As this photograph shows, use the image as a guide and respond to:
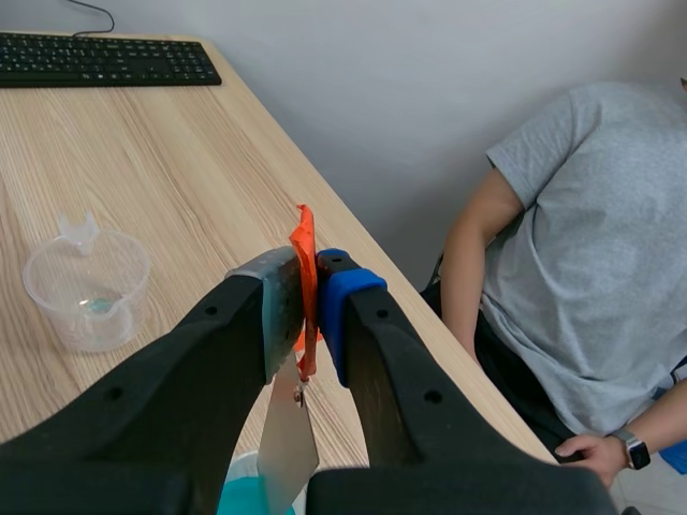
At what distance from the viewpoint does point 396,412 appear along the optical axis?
66 mm

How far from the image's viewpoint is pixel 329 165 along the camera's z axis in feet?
3.257

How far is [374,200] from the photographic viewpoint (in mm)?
1053

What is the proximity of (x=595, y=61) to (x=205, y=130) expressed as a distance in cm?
70.9

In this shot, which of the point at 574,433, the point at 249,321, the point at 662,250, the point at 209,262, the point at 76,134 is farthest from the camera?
the point at 574,433

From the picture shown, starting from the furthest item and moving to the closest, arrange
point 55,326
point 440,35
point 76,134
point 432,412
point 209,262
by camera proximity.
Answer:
1. point 440,35
2. point 76,134
3. point 209,262
4. point 55,326
5. point 432,412

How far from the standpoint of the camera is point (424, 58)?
0.797 metres

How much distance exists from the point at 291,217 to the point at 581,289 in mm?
482

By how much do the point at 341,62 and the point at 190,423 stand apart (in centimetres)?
84.8

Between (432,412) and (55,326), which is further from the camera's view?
(55,326)

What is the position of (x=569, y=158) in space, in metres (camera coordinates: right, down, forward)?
(0.376, -0.166, 0.715)

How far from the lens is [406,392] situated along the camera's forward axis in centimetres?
6.7

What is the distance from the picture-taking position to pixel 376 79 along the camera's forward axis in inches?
32.95

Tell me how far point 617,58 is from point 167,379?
3.111ft

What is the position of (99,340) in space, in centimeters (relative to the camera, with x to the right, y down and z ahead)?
(-22.0, 7.5, 36.5)

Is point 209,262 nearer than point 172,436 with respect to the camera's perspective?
No

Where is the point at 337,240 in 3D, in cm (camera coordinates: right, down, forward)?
(-1.8, -2.0, 59.2)

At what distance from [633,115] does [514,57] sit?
23.6cm

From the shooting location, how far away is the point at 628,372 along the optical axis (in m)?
0.723

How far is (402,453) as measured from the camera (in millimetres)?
64

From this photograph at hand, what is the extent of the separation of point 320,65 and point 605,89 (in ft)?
1.691

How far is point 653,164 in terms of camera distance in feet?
2.114
